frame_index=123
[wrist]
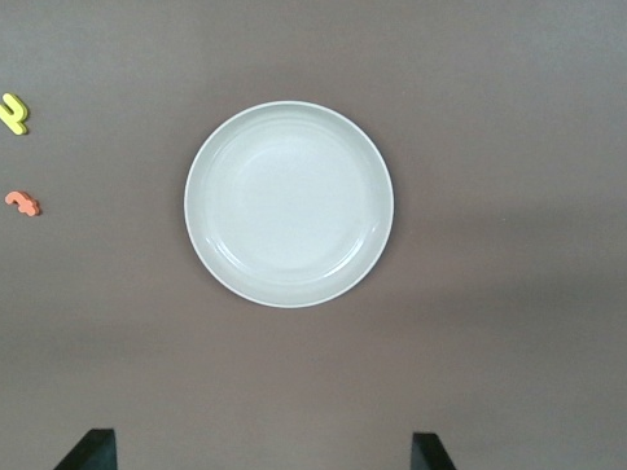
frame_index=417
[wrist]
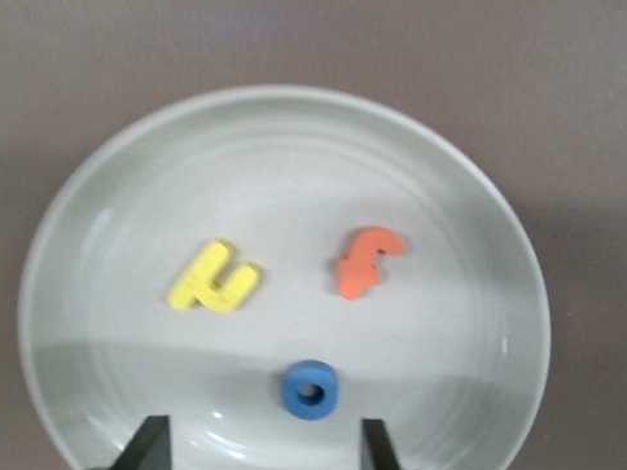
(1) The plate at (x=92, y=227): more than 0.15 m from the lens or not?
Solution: Yes
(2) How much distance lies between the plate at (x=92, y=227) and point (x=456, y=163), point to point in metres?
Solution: About 0.133 m
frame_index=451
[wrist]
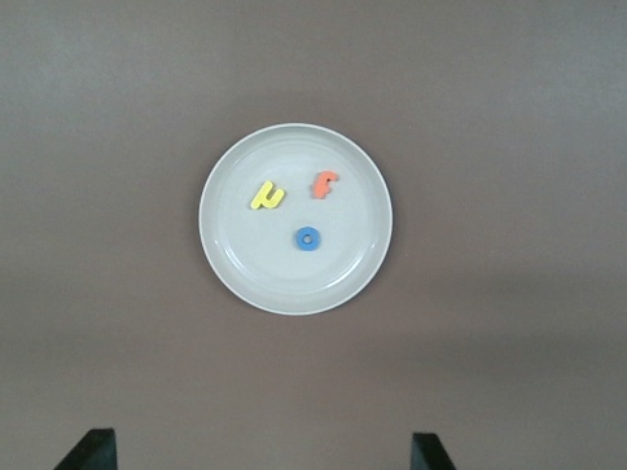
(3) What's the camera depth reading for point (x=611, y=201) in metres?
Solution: About 0.539 m
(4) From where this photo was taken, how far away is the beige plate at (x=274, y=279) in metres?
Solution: About 0.544 m
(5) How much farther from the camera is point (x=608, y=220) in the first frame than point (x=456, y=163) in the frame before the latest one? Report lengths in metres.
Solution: 0.340 m
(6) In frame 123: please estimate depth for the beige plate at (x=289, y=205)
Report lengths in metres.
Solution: About 0.497 m
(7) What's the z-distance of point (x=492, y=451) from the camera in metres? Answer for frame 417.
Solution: About 0.197 m
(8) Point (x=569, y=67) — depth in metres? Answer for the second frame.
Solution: About 0.185 m
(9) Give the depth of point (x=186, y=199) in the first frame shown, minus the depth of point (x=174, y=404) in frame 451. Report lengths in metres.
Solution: -0.100 m
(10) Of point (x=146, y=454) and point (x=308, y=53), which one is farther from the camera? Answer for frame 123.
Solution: Point (x=146, y=454)
